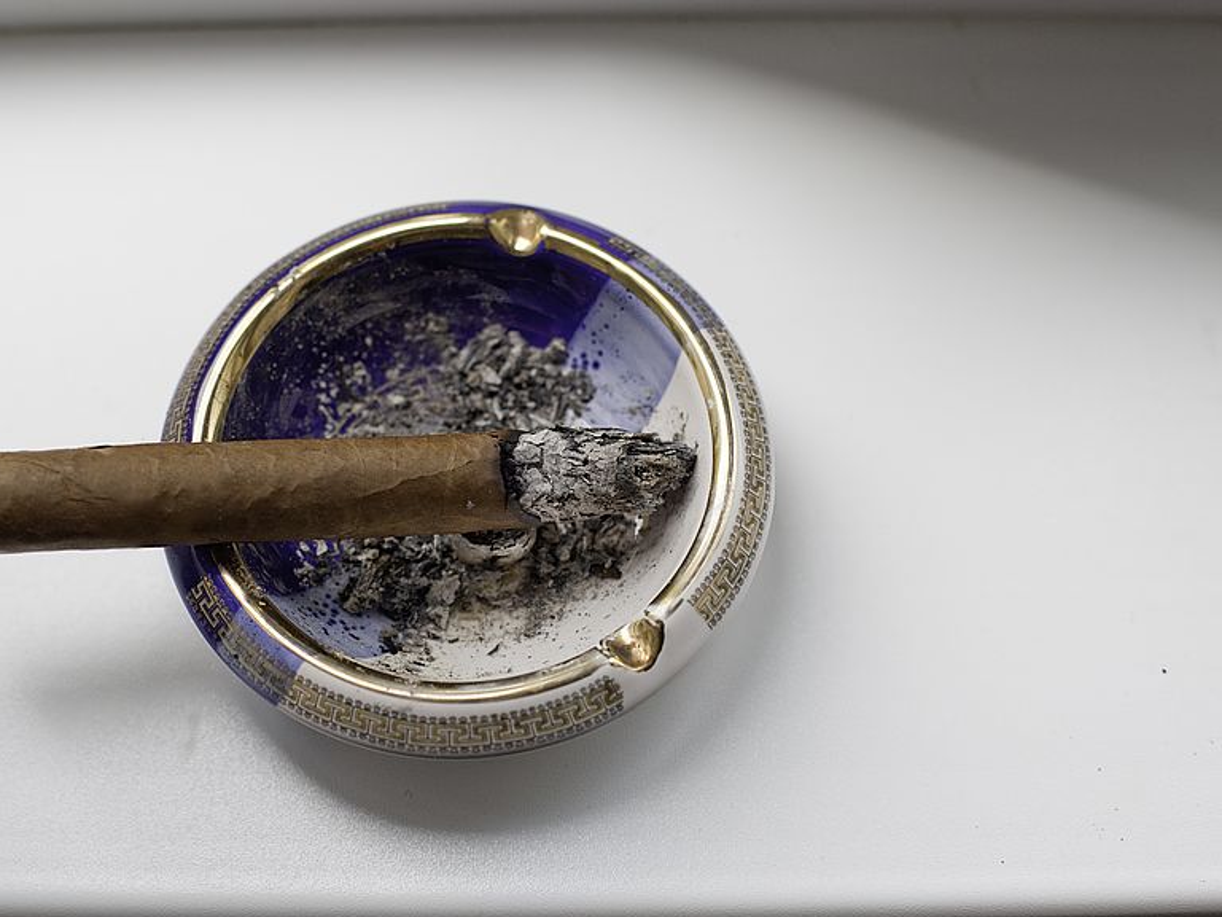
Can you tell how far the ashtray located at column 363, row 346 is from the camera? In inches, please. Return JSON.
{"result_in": 14.9}
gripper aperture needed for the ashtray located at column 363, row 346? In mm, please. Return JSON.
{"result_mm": 110}
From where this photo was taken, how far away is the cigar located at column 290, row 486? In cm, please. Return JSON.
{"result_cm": 33.4}
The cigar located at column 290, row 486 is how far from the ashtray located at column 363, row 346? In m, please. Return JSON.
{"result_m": 0.053}
